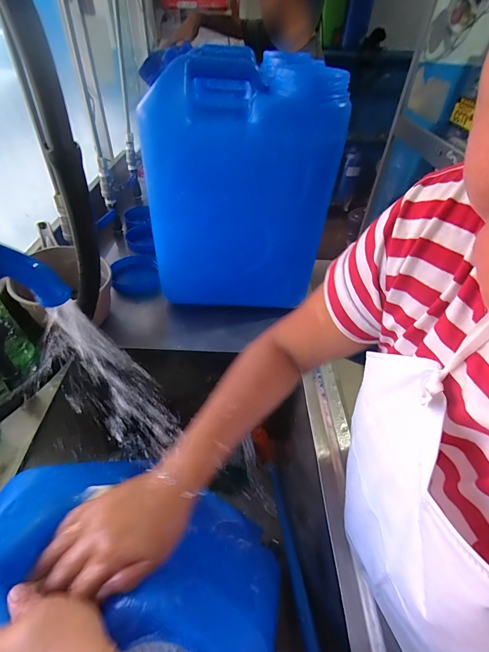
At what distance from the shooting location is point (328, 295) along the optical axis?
0.33 meters

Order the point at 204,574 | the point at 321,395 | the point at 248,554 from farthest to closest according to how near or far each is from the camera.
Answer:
the point at 321,395, the point at 248,554, the point at 204,574

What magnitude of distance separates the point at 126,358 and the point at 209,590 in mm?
238

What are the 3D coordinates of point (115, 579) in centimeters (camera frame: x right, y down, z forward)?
(-11.3, 22.1, 27.3)

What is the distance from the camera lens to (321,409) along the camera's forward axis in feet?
1.76

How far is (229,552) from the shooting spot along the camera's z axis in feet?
1.25

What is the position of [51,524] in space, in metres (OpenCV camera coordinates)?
(-0.191, 0.196, 0.311)

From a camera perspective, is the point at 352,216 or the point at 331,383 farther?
the point at 352,216

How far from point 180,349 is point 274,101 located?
1.446 ft

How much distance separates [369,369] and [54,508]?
0.35m

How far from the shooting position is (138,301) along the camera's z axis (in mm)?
721

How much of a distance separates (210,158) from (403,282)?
0.36 metres

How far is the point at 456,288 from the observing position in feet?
0.72

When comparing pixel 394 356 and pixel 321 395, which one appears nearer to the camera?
pixel 394 356

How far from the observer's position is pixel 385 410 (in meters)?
0.27

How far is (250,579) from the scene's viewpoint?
1.166 ft

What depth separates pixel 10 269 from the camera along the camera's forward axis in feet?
0.62

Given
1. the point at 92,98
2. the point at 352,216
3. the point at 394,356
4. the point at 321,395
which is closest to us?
the point at 394,356

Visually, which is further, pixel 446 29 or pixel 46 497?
pixel 446 29

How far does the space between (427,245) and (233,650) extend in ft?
1.19

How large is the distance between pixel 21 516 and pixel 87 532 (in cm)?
7.4

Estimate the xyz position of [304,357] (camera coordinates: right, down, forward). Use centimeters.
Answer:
(7.4, 3.9, 39.1)

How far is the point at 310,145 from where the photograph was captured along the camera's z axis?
1.615 feet
